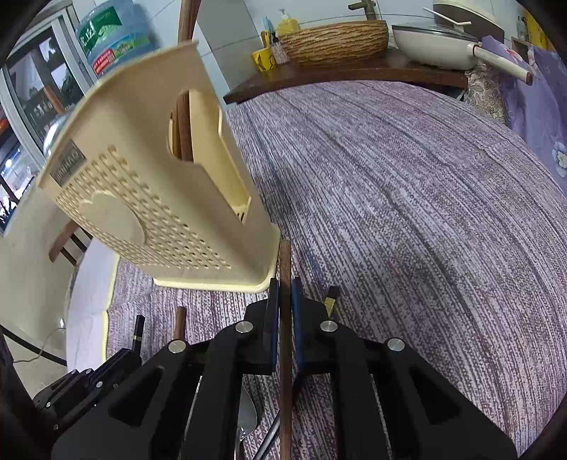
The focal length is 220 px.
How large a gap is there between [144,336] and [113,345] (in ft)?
0.193

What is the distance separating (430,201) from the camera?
0.154 m

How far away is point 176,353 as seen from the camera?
0.061 m

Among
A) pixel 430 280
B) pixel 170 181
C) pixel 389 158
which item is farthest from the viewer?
pixel 389 158

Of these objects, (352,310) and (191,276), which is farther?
(191,276)

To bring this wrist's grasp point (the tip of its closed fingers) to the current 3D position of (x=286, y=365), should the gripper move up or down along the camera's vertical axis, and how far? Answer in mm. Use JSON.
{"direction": "down", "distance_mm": 42}

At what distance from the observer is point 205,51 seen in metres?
0.554

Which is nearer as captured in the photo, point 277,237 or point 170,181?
point 170,181

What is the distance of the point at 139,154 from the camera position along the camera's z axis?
0.061 metres

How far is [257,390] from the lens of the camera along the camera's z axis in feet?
0.363

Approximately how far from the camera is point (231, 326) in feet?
0.253

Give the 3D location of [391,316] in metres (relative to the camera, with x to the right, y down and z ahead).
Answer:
(0.067, 0.054, 0.116)

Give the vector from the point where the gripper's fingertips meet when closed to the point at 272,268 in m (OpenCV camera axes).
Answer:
(-0.009, -0.007, 0.031)

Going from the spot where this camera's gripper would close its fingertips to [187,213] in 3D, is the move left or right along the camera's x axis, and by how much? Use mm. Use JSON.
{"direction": "left", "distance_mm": 43}

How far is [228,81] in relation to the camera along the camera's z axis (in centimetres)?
66.8

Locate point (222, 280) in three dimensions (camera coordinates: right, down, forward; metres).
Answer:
(-0.045, 0.038, 0.153)

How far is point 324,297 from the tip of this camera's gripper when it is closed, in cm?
2.9

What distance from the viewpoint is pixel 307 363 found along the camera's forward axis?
6.3 cm

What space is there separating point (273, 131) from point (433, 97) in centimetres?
29.5

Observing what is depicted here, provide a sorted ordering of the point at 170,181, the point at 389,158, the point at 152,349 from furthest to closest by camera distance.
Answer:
the point at 389,158, the point at 152,349, the point at 170,181

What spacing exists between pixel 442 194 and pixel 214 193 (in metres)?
0.183

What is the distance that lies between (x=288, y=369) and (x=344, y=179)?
0.540 ft

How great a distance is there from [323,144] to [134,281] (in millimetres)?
276

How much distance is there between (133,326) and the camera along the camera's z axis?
0.167m

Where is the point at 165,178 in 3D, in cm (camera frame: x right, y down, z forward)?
(-4.5, -1.9, 7.2)

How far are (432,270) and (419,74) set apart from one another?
57.3cm

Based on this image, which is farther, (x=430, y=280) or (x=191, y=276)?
(x=191, y=276)
